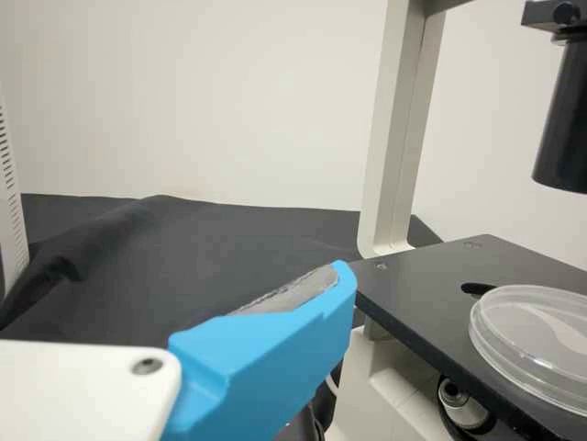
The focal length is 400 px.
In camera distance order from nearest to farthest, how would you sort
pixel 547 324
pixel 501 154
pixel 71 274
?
pixel 547 324
pixel 71 274
pixel 501 154

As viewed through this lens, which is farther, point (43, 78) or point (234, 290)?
point (43, 78)

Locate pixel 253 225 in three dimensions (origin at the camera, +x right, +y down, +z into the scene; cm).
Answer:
(-8.7, 1.3, 85.0)

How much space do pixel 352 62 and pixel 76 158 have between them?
0.690 metres

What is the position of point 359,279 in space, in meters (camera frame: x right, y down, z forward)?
(0.043, 0.039, 0.261)

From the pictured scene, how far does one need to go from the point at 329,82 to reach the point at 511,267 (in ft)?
2.170

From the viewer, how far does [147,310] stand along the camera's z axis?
20.91 inches

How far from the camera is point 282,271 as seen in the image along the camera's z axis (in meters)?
0.653

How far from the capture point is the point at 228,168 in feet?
3.113

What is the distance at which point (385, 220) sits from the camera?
1.080 ft

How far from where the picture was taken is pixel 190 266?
2.142ft

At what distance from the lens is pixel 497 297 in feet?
0.727

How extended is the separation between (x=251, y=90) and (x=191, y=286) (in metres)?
0.482

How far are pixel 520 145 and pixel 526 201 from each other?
0.394 ft

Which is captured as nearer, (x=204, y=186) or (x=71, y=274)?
(x=71, y=274)

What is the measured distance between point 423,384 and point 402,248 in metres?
0.105

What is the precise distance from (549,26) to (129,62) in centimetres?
90.2

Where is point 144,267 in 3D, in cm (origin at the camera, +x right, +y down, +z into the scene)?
(-23.8, 7.7, 63.9)

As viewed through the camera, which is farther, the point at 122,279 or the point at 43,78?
the point at 43,78

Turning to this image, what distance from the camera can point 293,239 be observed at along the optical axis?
78.5 centimetres

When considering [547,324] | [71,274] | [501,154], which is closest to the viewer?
[547,324]

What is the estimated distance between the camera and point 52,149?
3.202ft

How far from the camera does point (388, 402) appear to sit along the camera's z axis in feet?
0.921
